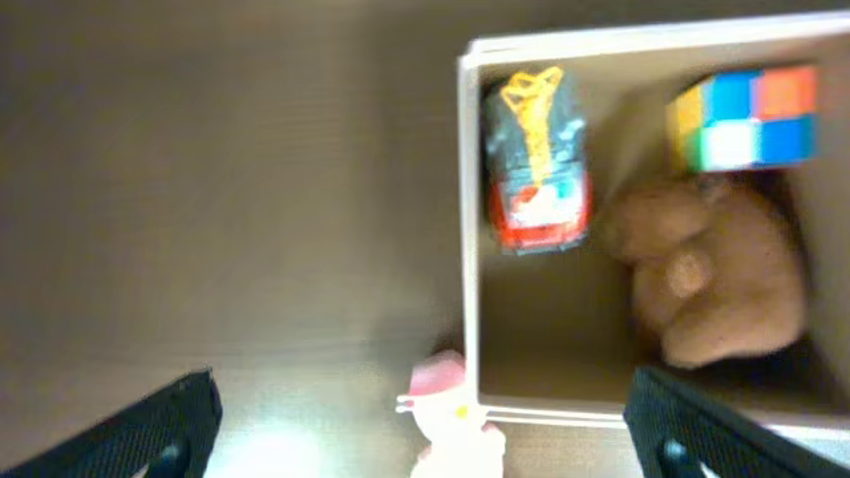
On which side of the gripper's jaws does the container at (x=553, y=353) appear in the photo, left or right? right
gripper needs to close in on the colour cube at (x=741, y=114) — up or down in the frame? up
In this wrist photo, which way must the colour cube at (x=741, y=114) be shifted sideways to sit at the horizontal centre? left
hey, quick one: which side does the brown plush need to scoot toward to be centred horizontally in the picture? left
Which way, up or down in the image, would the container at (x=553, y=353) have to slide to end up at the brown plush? up
